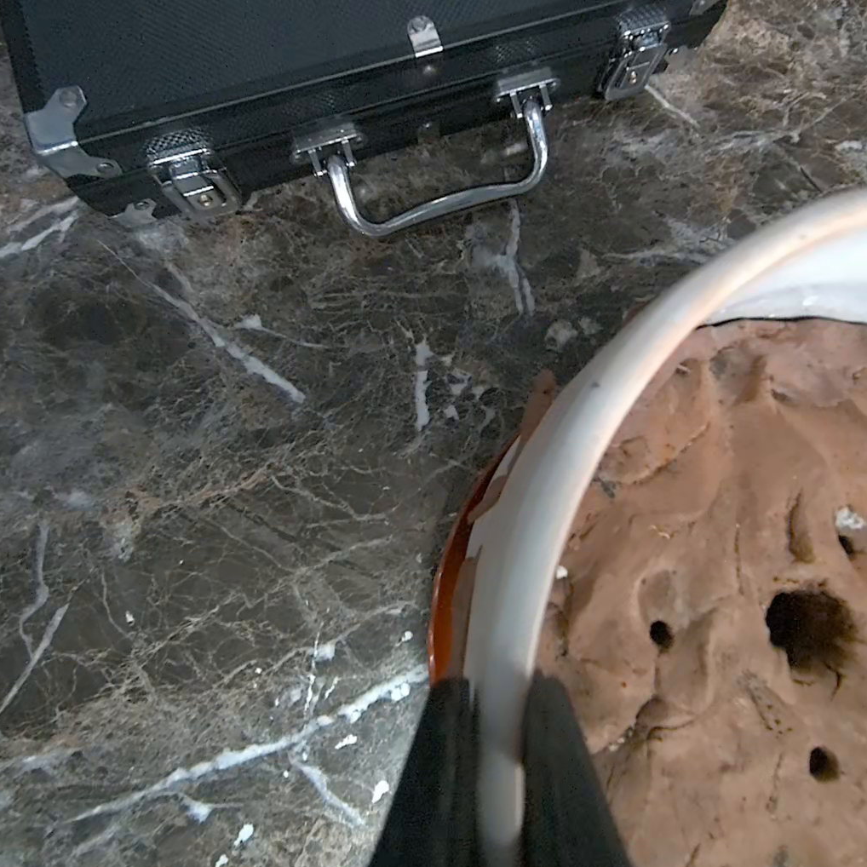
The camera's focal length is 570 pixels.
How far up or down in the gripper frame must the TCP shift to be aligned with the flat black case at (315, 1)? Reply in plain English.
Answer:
In the wrist view, the vertical jog that puts the tool tip in line with the flat black case at (315, 1) is 11.1 cm up.
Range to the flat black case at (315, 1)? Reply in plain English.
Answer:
The depth of the flat black case at (315, 1) is 22.5 cm.
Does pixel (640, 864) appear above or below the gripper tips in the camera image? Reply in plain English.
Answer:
In the camera image, pixel (640, 864) is below the gripper tips.
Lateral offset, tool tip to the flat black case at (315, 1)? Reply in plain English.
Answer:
I need to move sideways to line up with the flat black case at (315, 1), and the move is 7.2 cm to the left.
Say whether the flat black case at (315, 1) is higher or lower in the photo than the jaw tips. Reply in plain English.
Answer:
The flat black case at (315, 1) is higher in the photo.
